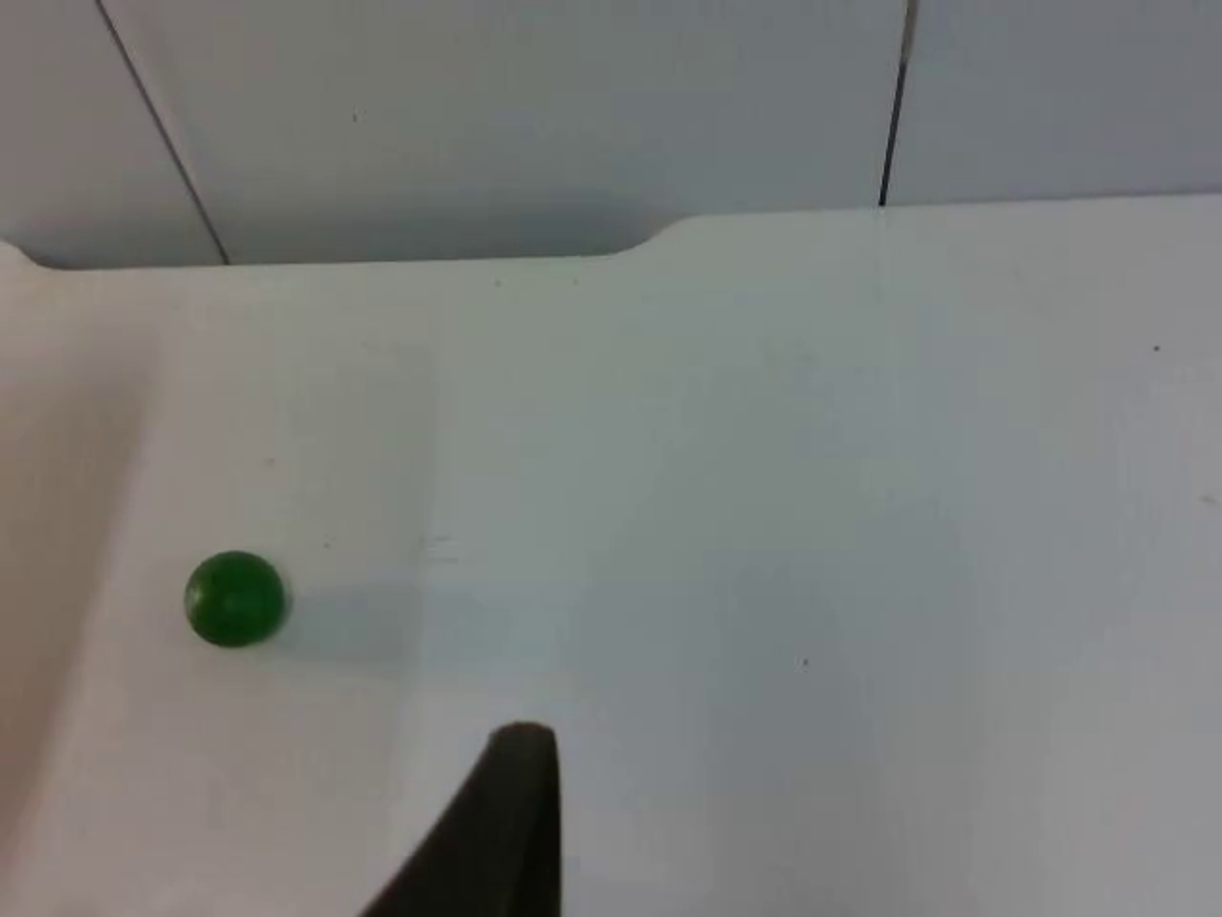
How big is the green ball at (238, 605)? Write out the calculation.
Real size ≈ 4.4 cm
Opposite edges: (214, 557), (257, 642)
Size in pixels = √((257 − 214)² + (642 − 557)²) = 95 px
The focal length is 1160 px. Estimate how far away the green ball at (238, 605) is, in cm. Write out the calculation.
Depth = focal length × real size ÷ size in pixels = 1160 × 4.4 ÷ 95 = 53.7 cm
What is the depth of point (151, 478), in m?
0.61
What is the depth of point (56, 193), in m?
0.70
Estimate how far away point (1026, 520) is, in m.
0.55
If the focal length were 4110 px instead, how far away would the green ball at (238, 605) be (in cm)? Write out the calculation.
Depth = focal length × real size ÷ size in pixels = 4110 × 4.4 ÷ 95 = 190.4 cm
